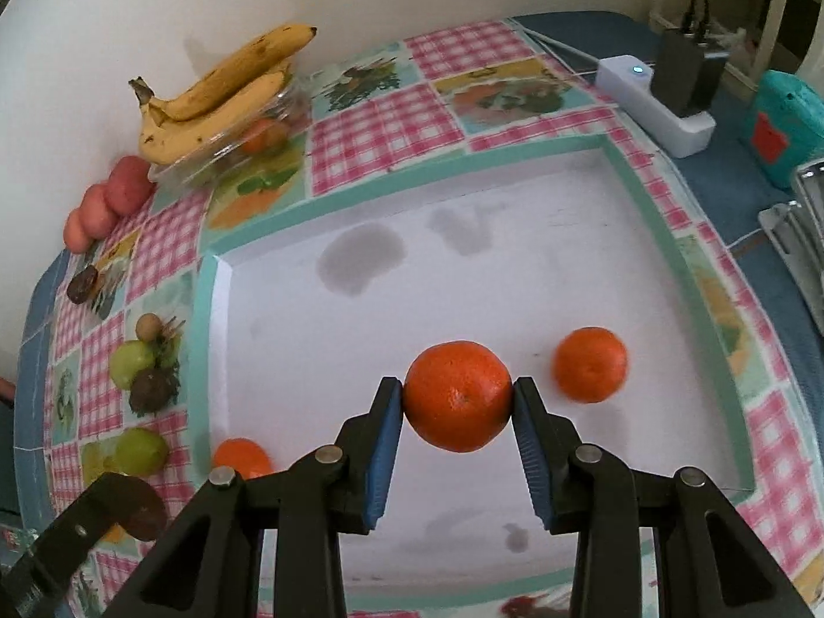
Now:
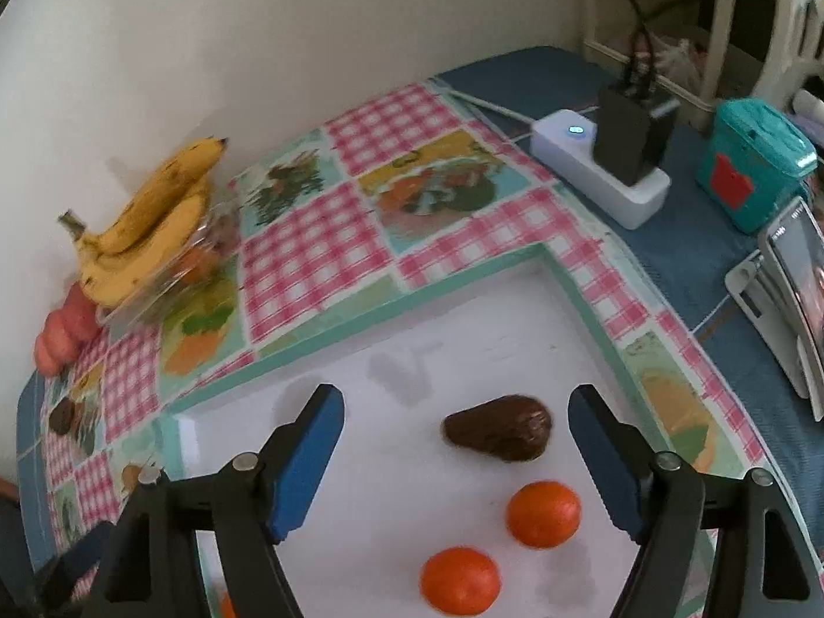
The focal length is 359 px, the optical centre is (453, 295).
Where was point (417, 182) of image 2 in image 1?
[491, 89]
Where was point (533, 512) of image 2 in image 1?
[584, 349]
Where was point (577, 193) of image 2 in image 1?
[633, 120]
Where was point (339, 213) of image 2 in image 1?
[415, 103]
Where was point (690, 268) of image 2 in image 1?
[728, 197]
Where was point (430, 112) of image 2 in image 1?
[506, 42]
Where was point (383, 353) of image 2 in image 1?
[447, 209]
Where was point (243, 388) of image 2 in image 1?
[298, 230]
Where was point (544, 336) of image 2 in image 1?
[598, 215]
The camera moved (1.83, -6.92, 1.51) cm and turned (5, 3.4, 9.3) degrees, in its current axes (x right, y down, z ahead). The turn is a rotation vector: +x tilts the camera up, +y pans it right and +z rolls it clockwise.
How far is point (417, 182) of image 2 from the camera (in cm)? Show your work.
Match in image 1: (491, 89)
Lens distortion: too large to triangulate
Depth ≈ 28.7 cm
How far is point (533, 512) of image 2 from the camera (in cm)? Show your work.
Match in image 1: (584, 349)
Lens distortion: too large to triangulate
Depth ≈ 13.6 cm
